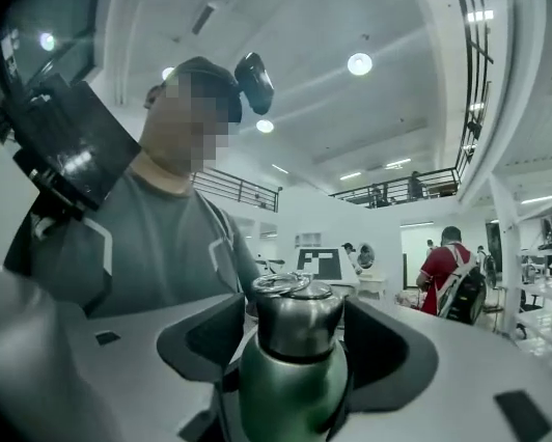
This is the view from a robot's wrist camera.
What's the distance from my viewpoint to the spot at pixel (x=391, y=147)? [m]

4.93

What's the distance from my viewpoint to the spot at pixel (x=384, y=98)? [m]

3.06

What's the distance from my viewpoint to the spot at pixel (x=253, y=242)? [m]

5.71

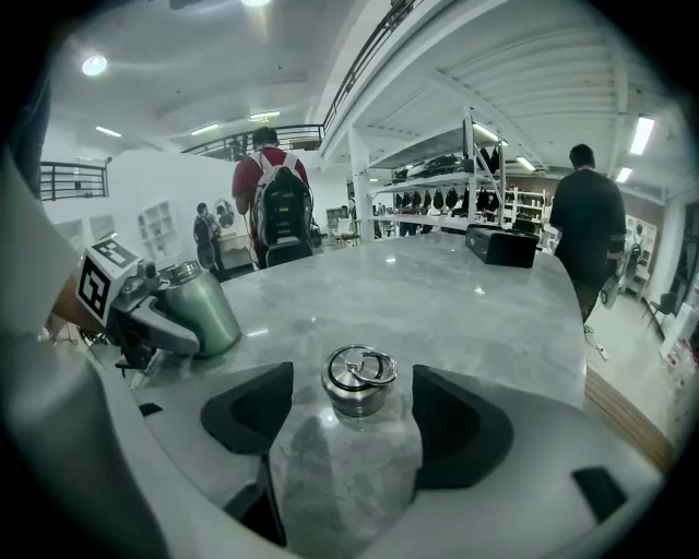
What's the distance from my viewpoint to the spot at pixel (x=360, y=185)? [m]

2.55

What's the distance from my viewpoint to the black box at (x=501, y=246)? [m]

0.32

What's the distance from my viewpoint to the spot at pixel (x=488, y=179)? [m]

1.04

